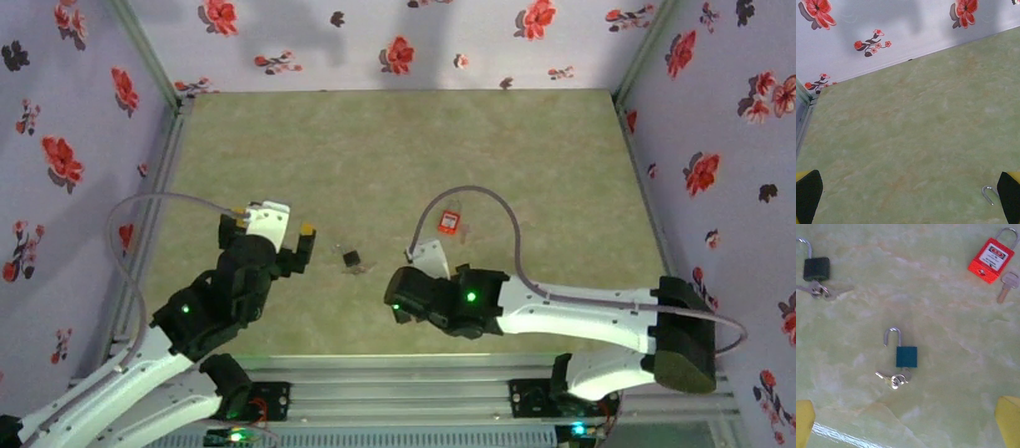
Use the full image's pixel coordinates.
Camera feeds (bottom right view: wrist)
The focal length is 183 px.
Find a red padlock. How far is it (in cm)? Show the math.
Position in the image: (990, 257)
Opposite edges: (984, 245), (1009, 262)
Apparent size = √((1009 − 984)² + (262 − 245)²) = 30 px
Actual size ≈ 3.8 cm
Depth = focal length × actual size ÷ apparent size = 183 × 3.8 ÷ 30 = 23.2 cm
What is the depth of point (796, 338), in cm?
22.1
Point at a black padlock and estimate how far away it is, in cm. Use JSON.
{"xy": [815, 268], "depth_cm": 22.8}
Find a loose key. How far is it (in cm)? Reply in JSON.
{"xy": [1007, 287], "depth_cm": 24.3}
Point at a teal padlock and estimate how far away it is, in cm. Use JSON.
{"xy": [906, 357], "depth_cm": 20.9}
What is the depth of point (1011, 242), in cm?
25.9
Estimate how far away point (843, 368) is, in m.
0.215
